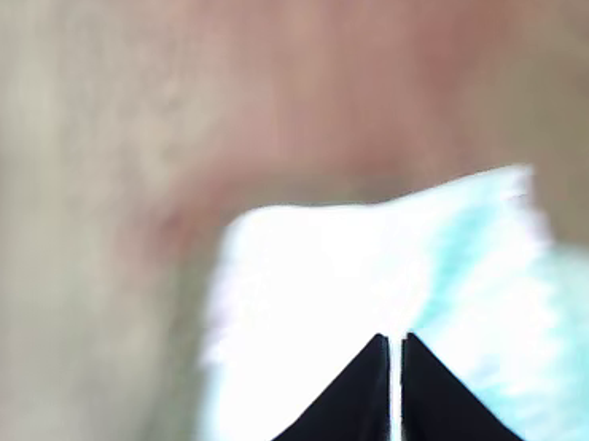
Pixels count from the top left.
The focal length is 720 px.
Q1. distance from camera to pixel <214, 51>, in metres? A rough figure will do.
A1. I'd estimate 0.27 metres.

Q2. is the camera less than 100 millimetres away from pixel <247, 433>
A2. no

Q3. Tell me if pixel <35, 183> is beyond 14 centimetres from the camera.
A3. yes

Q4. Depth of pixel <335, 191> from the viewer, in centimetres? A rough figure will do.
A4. Approximately 25 centimetres.

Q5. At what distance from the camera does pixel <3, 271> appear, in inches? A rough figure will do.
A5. It's 10 inches away.

